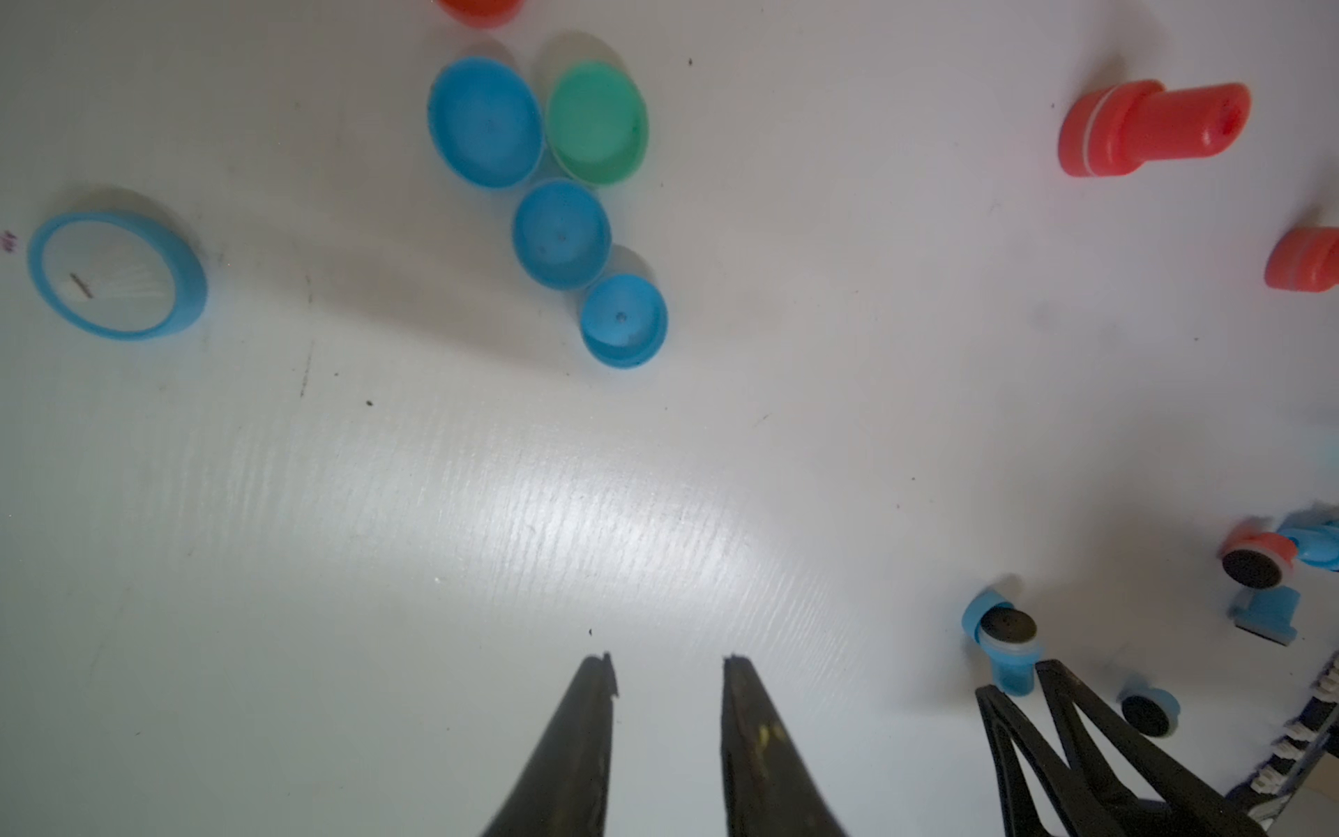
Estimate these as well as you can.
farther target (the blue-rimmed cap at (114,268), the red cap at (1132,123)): the red cap
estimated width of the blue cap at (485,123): 26 mm
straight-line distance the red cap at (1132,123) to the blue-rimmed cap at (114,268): 279 mm
